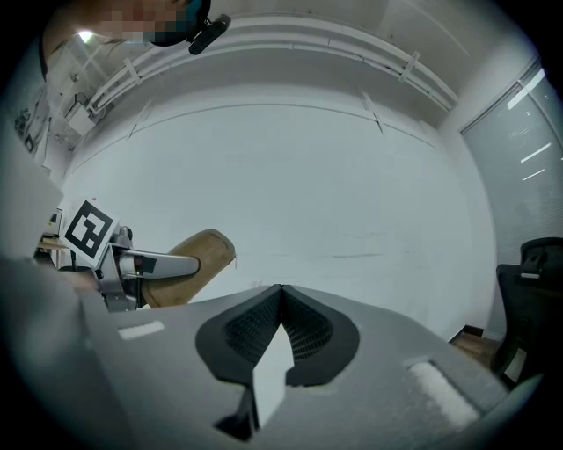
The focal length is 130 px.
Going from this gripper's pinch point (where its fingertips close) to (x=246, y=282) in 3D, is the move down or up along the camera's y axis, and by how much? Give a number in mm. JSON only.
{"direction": "down", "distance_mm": 223}

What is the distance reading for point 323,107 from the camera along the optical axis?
0.802m

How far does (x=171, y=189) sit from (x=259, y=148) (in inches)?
22.82

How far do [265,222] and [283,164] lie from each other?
13.17 inches

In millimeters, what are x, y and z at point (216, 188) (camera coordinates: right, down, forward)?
(-343, -180, 660)

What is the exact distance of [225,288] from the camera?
56.0 cm

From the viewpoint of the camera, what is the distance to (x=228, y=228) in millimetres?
619

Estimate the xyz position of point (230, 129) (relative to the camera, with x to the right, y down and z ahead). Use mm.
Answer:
(-337, -612, 745)

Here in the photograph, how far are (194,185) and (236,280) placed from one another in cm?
56.4

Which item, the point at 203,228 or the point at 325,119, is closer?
the point at 203,228

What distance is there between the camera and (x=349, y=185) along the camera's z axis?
2.212 ft

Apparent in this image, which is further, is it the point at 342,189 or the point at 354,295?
the point at 342,189

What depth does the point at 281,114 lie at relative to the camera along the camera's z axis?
0.778 metres

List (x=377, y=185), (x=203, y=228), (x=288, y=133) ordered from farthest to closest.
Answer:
(x=288, y=133)
(x=377, y=185)
(x=203, y=228)

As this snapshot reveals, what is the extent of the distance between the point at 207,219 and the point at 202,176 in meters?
0.262

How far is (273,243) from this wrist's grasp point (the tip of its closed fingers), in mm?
505

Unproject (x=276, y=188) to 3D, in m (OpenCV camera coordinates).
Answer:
(-0.023, -0.171, 0.663)

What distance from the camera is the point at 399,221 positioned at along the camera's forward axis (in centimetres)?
63.5

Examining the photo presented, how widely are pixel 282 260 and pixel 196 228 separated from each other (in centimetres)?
46.1

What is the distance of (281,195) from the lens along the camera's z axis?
0.656m

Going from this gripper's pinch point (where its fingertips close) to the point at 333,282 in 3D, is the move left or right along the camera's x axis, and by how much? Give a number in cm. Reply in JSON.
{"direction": "right", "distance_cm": 25.5}

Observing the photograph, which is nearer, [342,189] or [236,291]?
[236,291]

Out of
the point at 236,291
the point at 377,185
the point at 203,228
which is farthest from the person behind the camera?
the point at 377,185

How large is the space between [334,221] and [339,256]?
6.83 inches

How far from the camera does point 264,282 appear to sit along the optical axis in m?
0.571

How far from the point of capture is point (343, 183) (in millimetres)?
677

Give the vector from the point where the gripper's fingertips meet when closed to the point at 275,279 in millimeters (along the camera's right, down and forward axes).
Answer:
(-18, 208, 468)
